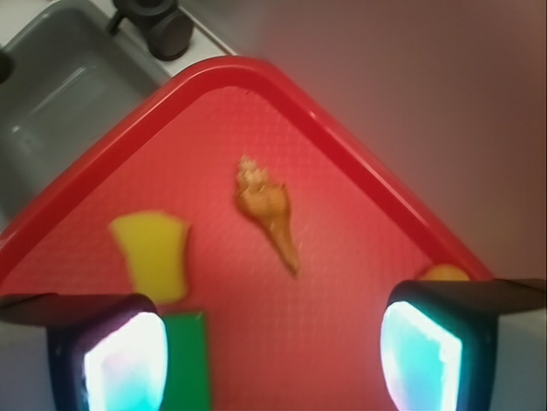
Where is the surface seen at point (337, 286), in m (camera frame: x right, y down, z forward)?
(0.063, 0.063, 0.230)

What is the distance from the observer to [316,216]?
0.242 metres

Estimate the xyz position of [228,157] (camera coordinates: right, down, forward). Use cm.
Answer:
(-2.7, -4.4, 24.2)

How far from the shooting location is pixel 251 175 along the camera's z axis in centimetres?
22.4

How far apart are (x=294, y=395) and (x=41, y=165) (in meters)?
0.299

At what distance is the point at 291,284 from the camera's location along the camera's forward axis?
22.8 cm

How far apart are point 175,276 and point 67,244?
0.095m

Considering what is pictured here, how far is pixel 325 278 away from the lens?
0.231 metres

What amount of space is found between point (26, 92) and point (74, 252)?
182 mm

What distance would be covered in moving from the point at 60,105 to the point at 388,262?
34.1cm

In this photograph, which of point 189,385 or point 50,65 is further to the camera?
point 50,65

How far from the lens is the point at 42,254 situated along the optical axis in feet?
0.701

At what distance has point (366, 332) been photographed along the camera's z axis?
0.733ft

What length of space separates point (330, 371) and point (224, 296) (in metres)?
0.102

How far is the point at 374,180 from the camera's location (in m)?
0.244

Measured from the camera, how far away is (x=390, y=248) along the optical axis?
240 mm

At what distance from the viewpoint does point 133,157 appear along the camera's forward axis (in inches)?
9.28

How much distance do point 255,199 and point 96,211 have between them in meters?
0.130

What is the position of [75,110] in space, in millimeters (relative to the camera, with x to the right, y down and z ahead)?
(-181, -98, 265)

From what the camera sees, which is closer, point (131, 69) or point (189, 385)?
point (189, 385)
